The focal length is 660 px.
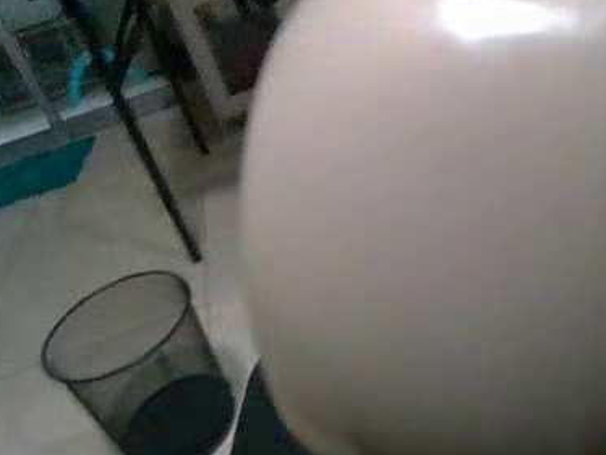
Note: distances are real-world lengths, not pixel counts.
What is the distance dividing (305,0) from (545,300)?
4.6cm

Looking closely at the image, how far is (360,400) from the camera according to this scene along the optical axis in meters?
0.07

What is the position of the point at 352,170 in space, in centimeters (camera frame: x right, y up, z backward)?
(0.4, 0.5, -6.0)

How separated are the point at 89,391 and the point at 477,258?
3.168ft

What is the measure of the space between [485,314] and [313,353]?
0.02 m

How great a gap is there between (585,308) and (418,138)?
0.065 feet

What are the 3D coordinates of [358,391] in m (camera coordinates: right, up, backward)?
(0.006, -0.016, -0.067)

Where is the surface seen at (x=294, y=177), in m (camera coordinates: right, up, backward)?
(-0.001, 0.005, -0.065)

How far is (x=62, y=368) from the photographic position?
39.76 inches

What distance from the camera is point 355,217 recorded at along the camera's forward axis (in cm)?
6.0

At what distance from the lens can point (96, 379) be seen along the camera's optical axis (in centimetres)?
93.0

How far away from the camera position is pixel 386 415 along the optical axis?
2.61 inches

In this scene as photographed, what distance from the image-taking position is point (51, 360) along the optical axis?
0.99 m

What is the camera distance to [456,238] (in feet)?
0.18

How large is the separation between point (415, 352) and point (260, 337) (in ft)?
0.09

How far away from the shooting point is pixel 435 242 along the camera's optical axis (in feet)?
0.18

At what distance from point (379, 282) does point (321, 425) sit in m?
0.02

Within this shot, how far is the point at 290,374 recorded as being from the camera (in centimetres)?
7.6
